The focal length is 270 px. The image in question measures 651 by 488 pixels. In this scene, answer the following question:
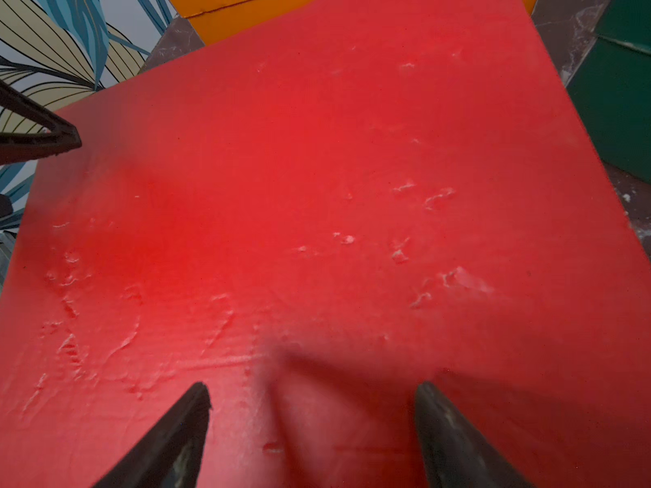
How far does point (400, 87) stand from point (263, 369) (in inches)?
5.59

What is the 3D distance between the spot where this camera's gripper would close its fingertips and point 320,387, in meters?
0.009

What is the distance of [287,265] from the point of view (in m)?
0.125

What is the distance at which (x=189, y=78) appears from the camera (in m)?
0.196

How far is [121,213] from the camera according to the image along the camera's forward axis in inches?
6.60

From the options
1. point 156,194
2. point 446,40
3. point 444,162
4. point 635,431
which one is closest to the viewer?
point 635,431

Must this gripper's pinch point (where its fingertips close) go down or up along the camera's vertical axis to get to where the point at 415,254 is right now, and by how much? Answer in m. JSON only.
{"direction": "up", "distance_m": 0.045}

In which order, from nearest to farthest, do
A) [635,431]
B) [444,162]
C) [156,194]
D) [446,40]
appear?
[635,431], [444,162], [446,40], [156,194]

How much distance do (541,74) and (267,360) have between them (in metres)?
0.165

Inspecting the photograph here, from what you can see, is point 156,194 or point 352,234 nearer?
point 352,234

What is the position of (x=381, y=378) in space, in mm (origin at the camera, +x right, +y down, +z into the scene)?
(20, 45, 100)

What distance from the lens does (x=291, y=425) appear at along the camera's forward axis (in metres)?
0.103

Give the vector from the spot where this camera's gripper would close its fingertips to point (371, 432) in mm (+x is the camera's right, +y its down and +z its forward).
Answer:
(20, 11, 0)

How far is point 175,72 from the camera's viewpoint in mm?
203

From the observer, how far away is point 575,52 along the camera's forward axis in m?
0.245

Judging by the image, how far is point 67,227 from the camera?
0.178m

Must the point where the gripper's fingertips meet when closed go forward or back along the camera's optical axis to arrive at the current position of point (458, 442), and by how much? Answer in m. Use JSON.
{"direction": "back", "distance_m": 0.024}

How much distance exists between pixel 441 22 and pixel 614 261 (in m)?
0.131

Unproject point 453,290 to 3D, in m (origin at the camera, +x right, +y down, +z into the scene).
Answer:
(0.047, 0.016, 0.105)

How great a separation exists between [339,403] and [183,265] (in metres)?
0.099

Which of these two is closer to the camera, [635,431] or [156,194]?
[635,431]

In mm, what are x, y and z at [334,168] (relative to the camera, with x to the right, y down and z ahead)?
(4, -35, 136)

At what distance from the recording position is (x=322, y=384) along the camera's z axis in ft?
0.343

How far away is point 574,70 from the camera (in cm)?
24.1

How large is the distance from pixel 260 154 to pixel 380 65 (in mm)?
80

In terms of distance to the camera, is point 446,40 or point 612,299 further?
point 446,40

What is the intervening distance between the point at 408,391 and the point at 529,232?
70mm
